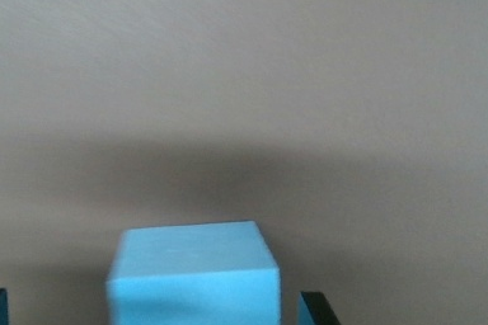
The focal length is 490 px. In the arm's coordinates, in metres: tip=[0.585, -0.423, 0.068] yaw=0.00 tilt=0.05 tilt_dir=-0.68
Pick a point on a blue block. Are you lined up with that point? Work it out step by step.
Blue block: at (195, 314)
Where the gripper would land: (154, 300)
Error right in the picture: about 0.013 m
Error up in the picture: about -0.004 m
Picture right, in the arm's axes = (cos(yaw), sin(yaw)) = (cos(0.00), sin(0.00)) = (1.000, 0.000)
Picture up, in the arm's axes = (-sin(yaw), cos(yaw)) = (0.000, 1.000)
Move = error right * picture right + error up * picture up = 0.013 * (1.000, 0.000) + (-0.004) * (0.000, 1.000) = (0.013, -0.004) m
Target = tip + move = (0.585, -0.423) + (0.013, -0.004) = (0.598, -0.427) m
Length of the move = sqrt(0.013^2 + (-0.004)^2) = 0.014 m
Lined up (within 0.02 m)? 0.014 < 0.02, so yes
